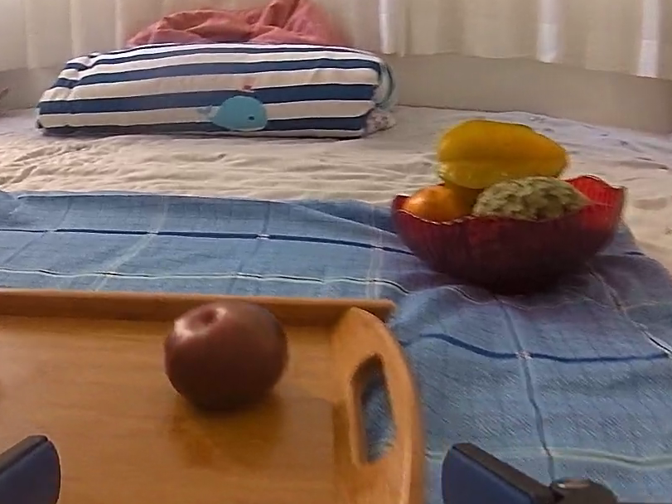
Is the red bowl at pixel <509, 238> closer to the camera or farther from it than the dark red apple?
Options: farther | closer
farther
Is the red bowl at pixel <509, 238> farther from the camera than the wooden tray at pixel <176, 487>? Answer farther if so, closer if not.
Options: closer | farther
farther
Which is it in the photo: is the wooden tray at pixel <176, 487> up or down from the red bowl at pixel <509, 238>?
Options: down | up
down
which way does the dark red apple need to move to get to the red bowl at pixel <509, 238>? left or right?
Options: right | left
right
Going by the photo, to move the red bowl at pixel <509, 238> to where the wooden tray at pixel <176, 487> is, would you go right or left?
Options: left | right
left
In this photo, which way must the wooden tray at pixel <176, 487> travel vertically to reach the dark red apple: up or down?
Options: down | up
up
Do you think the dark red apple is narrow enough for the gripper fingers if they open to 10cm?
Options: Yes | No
Yes
